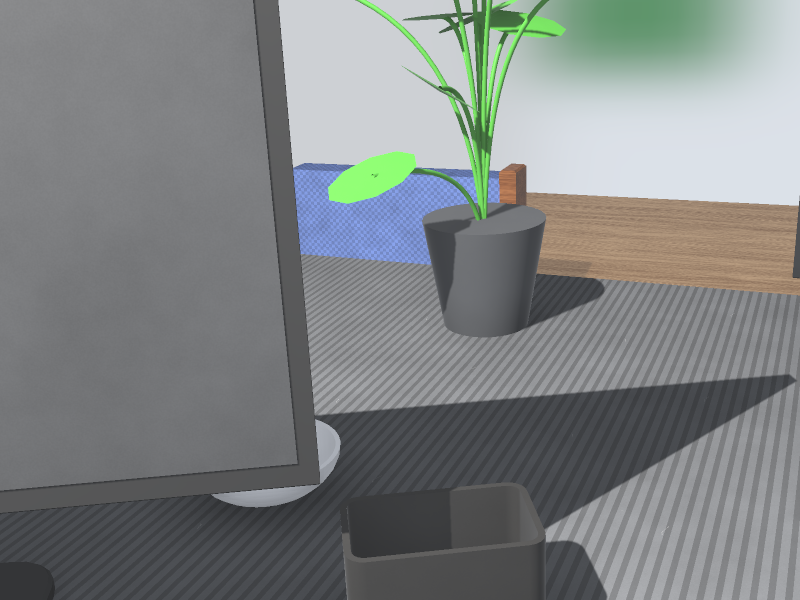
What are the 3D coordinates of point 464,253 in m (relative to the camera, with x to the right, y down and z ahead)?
(0.052, -0.037, 0.783)

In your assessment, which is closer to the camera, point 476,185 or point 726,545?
point 726,545

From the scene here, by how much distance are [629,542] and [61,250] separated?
333 mm

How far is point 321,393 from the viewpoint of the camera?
72.8 cm

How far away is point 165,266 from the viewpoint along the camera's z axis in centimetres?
38.7

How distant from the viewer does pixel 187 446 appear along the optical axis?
41.3cm

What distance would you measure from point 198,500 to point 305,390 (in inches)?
8.51

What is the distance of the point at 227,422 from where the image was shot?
0.411m

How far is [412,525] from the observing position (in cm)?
48.8

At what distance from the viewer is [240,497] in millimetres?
555

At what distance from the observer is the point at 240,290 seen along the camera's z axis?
0.393 m

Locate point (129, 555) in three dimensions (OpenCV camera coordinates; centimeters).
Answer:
(-15.0, 14.2, 54.0)

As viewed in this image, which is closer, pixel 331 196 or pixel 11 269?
pixel 11 269

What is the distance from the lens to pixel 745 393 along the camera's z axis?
692 mm

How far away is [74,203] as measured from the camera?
0.375 m

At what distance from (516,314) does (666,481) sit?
25.7 cm

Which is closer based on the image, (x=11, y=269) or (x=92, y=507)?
(x=11, y=269)

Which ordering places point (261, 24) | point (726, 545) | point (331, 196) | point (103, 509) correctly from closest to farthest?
point (261, 24) < point (726, 545) < point (103, 509) < point (331, 196)

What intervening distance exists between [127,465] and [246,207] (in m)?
0.125

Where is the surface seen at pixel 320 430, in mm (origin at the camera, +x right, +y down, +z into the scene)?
(-51, 83, 621)

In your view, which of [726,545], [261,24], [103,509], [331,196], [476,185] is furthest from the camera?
[476,185]

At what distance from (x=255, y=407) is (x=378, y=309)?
19.17 inches

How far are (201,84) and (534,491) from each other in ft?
1.086
